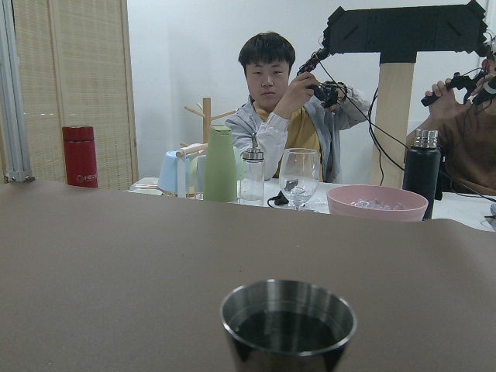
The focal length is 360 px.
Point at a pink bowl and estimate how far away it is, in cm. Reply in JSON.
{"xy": [415, 213], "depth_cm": 65.5}
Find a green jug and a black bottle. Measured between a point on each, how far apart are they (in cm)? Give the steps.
Green jug: pixel (221, 173), depth ≈ 71.2 cm
Black bottle: pixel (422, 160), depth ≈ 79.6 cm
Gap across the image ≈ 44.0 cm
Depth gap = 79.6 - 71.2 = 8.4 cm
Distance = √(gap across the image² + depth gap²) = √(44.0² + 8.4²) = 44.8 cm
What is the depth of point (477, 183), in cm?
145.4
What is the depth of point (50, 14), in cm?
146.4
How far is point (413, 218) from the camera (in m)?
0.652
